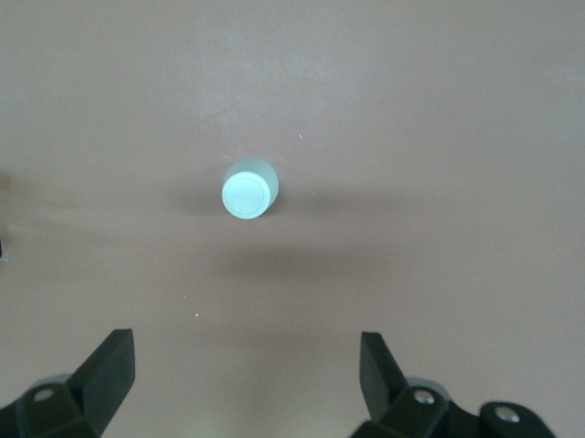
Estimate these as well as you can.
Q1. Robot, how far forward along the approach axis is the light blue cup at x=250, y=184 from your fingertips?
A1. Still 28.9 centimetres.

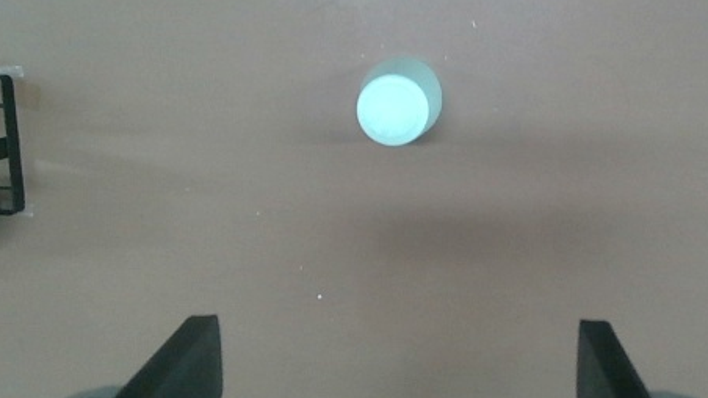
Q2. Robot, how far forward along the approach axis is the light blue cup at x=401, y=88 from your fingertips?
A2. Still 31.6 centimetres.

